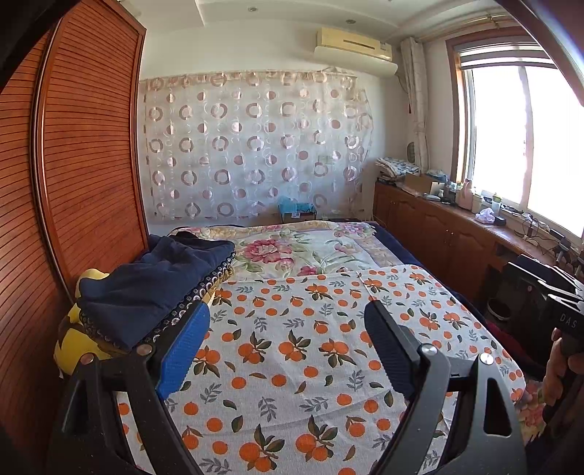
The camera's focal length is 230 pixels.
1. Guess how far point 287,170 is from the lens. Tell me briefly.
2.06 m from the camera.
2. camera to the navy blue garment longer than camera to point 303,117? Yes or no?
no
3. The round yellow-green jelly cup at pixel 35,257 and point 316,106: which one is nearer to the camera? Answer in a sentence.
I can't find the round yellow-green jelly cup in this picture.
4. Is a bed in the frame? Yes or no?
yes
